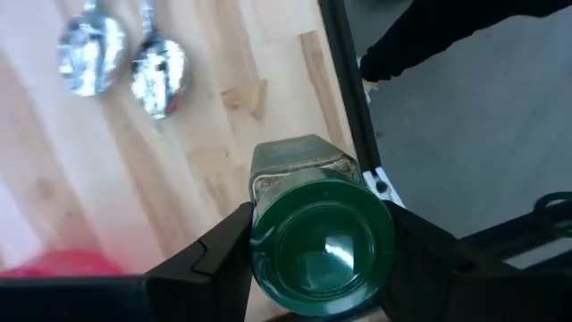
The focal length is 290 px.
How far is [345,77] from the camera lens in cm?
24.6

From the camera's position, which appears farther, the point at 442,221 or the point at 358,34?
the point at 442,221

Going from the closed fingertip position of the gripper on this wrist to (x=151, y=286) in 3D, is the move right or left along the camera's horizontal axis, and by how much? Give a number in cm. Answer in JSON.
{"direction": "left", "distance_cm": 2.8}

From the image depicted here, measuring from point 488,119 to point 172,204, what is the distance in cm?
132.7

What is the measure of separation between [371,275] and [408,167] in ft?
3.793

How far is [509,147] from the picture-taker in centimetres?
122.0

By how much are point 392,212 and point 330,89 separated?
0.173 metres

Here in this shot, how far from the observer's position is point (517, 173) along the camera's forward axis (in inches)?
49.37

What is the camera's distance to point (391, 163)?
113.1cm

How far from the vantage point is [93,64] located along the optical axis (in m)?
0.197

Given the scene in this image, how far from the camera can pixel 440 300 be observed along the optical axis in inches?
2.44

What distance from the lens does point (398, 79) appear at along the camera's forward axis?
107.1cm

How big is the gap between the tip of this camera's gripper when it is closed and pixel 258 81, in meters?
0.157

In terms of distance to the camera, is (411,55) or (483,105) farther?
(483,105)

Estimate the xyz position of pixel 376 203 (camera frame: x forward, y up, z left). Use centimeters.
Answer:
(8.5, -1.2, -2.6)

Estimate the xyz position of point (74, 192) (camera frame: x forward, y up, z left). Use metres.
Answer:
(0.228, -0.023, 0.170)

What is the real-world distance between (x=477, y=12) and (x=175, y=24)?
57.9 centimetres

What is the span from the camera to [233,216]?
0.093 metres

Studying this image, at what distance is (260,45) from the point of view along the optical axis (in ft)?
0.760

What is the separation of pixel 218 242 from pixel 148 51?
0.618 feet

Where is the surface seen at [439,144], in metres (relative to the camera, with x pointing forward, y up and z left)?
(1.156, 0.077, -0.605)

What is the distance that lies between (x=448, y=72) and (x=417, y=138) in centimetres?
27.1

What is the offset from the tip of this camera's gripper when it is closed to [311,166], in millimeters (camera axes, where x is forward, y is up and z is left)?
(2, 18, 1)

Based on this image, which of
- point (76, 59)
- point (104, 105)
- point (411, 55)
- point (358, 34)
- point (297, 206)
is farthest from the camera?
point (358, 34)

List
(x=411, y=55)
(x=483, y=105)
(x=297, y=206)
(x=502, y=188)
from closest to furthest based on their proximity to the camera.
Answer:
1. (x=297, y=206)
2. (x=411, y=55)
3. (x=483, y=105)
4. (x=502, y=188)

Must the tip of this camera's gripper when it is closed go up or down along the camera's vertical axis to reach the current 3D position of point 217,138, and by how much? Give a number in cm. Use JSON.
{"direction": "up", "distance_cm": 4.0}

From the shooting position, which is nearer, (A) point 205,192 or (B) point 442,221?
(A) point 205,192
